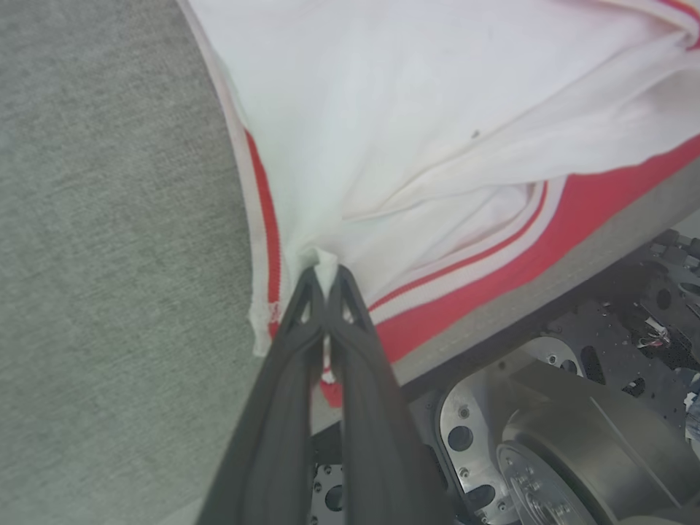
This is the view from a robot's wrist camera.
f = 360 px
How big is the depth gap between the surface at (609, 281) and the surface at (112, 491) (centimeters)?
Answer:
32.9 centimeters
Find the depth of the white sleeve at (429, 103). Use centimeters.
Answer:
11.6 centimeters
Which of the surface at (580, 127) and the surface at (61, 428) is the camera farther from?
Answer:
the surface at (580, 127)
What's the spatial distance between the surface at (121, 366) and the white sleeve at (429, 103) (centimeters)?
Answer:
12.8 centimeters
How far into the scene is the surface at (124, 270), counting from the camera (centimeters)?
Answer:
10.3 centimeters
